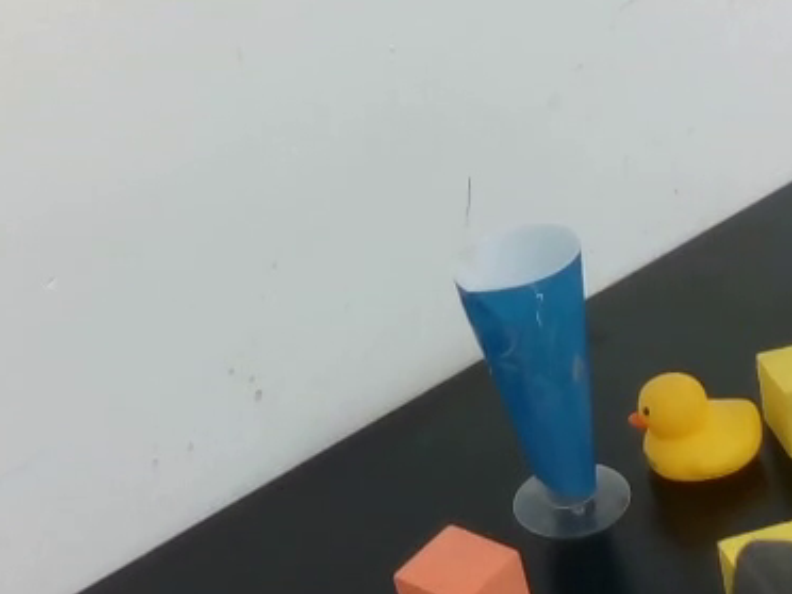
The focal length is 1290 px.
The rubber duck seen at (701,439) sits 58 centimeters from the camera.
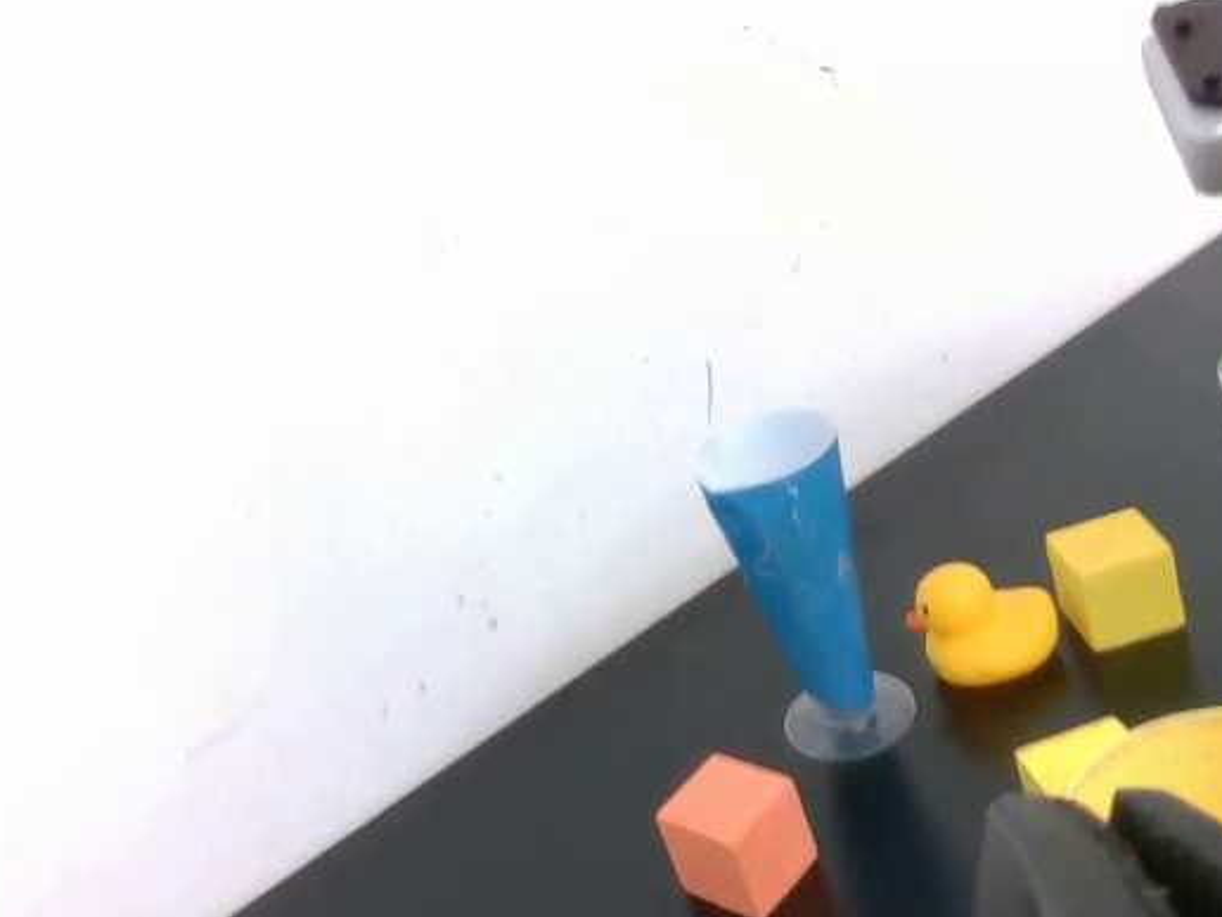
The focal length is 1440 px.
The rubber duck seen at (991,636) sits 57 centimeters from the camera.
